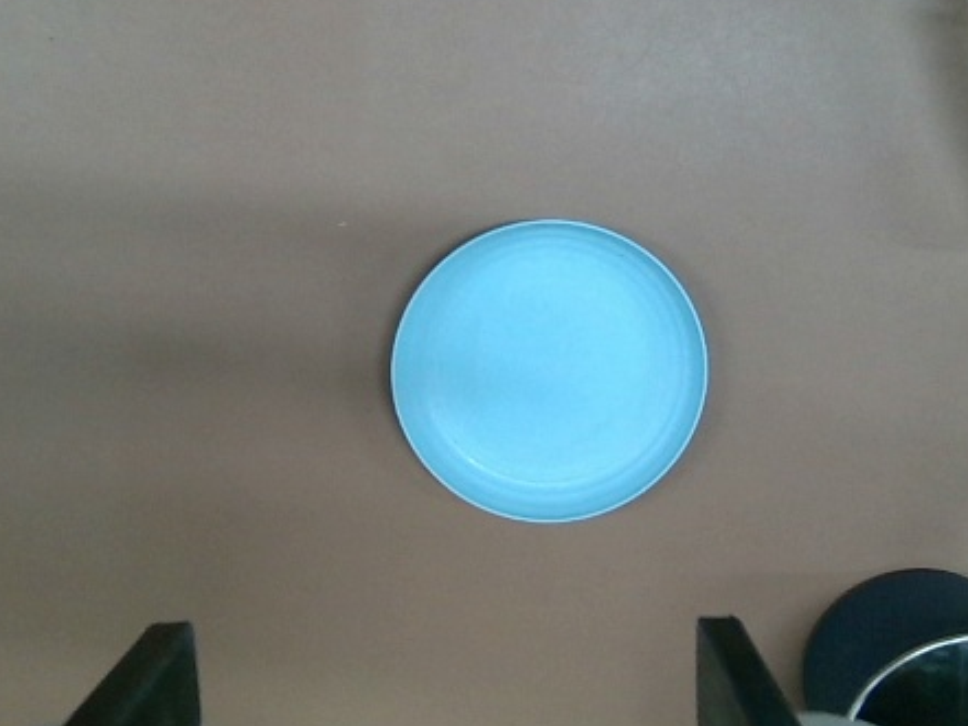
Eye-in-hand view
hand lined up w/ the blue plate @ (549, 369) to within 2.5 centimeters? (yes/no) -> no
what's the forward distance to the blue plate @ (549, 369) from the fingertips along the gripper's pointing direction
Round it. -> about 39 centimeters
